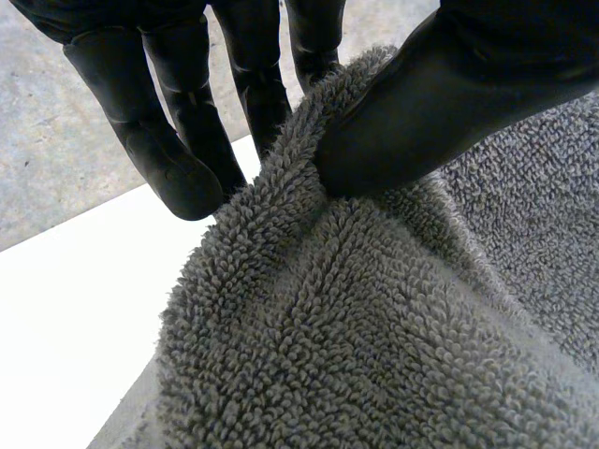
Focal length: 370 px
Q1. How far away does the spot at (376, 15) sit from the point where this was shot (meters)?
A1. 0.808 m

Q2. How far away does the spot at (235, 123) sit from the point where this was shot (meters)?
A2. 0.691 m

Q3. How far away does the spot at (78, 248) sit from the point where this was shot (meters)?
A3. 0.433 m

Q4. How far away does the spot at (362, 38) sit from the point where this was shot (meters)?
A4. 0.802 m

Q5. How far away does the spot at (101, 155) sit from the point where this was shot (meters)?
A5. 0.582 m

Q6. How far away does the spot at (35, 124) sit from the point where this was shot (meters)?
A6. 0.526 m

